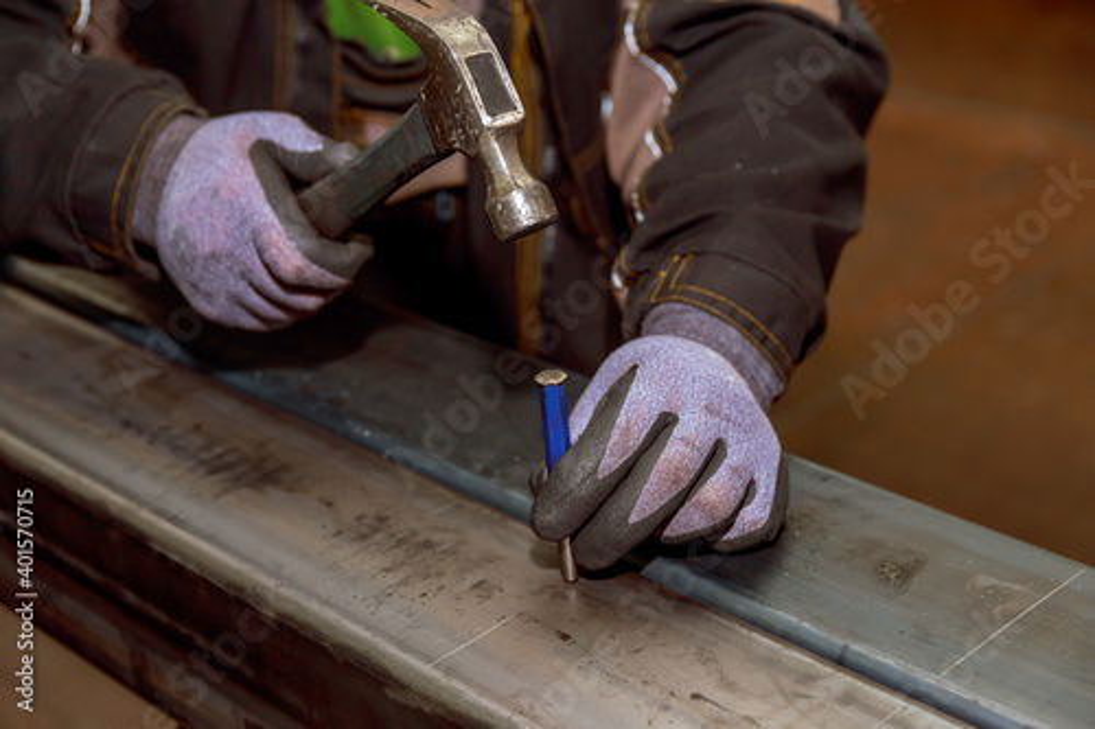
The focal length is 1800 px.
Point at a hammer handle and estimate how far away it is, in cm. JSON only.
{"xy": [371, 176], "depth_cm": 85.2}
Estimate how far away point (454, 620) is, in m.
0.805
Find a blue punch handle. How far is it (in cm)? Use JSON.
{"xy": [555, 414], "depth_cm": 80.0}
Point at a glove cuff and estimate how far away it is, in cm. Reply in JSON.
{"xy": [721, 344], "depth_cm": 91.8}
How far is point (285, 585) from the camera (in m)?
0.823
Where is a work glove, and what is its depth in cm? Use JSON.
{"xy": [669, 447], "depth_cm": 81.5}
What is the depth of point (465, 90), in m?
0.783
